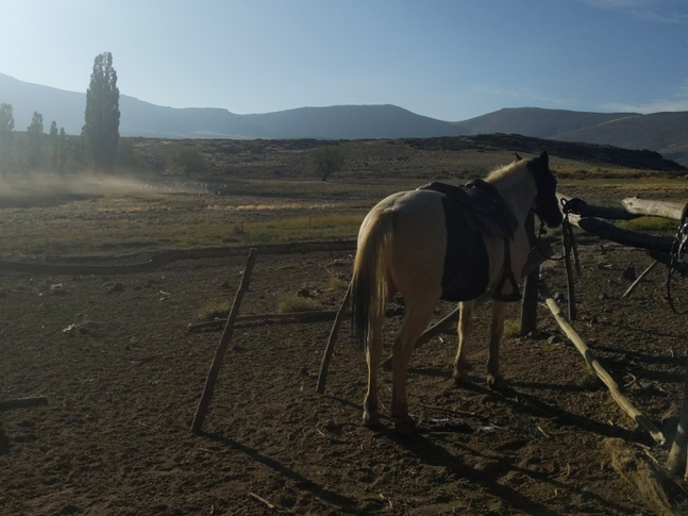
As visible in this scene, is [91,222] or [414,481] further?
[91,222]

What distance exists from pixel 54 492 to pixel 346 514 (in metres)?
2.26

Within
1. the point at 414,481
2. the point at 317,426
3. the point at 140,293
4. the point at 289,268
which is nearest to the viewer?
the point at 414,481

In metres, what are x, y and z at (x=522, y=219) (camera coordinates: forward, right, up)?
(6.24, 1.92, 0.41)

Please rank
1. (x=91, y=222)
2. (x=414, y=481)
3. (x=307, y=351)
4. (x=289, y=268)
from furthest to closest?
(x=91, y=222) > (x=289, y=268) > (x=307, y=351) > (x=414, y=481)

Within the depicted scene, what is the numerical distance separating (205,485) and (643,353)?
17.7 ft

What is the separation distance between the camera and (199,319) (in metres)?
9.79

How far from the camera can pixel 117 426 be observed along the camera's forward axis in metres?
5.69

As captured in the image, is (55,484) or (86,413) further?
(86,413)

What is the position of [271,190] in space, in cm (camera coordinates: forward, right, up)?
(5455, -676, 627)

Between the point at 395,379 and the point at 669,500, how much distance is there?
89.8 inches

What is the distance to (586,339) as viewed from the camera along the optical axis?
7721mm

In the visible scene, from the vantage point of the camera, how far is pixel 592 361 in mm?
6202

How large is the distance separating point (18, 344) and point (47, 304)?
287 centimetres

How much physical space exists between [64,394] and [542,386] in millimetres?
5313

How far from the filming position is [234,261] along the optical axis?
15.9m

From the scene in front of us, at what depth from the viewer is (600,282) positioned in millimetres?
10852

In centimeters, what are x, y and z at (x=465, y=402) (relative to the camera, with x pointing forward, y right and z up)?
(607, 127, -151)

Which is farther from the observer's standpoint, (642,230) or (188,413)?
(642,230)

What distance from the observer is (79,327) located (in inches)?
362

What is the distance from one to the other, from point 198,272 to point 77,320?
4921mm

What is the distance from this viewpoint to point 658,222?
1984 cm

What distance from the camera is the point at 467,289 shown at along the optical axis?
5.31m
